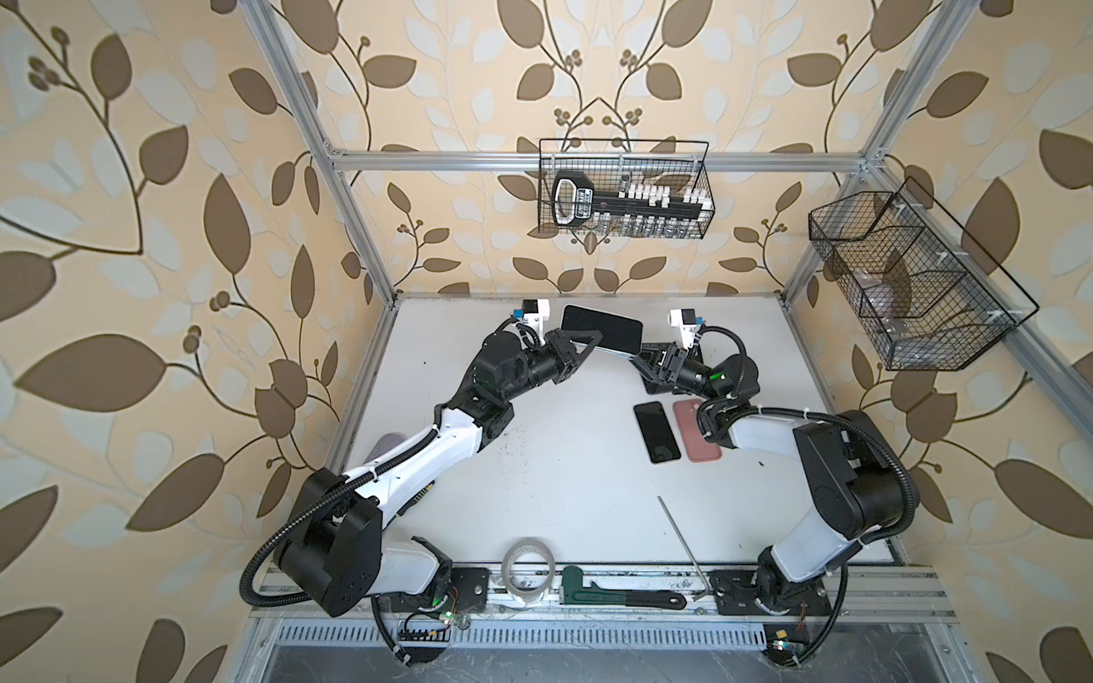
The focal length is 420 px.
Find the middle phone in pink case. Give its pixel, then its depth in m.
(660, 444), 0.933 m
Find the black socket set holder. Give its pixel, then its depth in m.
(574, 202), 0.852 m
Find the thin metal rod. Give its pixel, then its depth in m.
(706, 586), 0.754 m
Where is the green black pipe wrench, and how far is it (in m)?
(573, 592), 0.739 m
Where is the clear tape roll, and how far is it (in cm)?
(530, 596), 72.7 cm
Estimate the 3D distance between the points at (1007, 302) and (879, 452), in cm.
38.5
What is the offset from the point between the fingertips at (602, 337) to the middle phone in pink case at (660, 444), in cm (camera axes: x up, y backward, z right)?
-23.7, -20.3, 14.9
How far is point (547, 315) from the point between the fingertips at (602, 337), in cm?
10.2
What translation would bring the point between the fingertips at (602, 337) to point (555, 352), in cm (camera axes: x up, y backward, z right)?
-2.3, 6.7, -8.0
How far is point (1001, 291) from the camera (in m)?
0.65
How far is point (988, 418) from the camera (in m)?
0.68
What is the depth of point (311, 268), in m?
0.92
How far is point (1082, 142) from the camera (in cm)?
55.5
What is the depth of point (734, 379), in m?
0.66
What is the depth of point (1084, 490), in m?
0.55
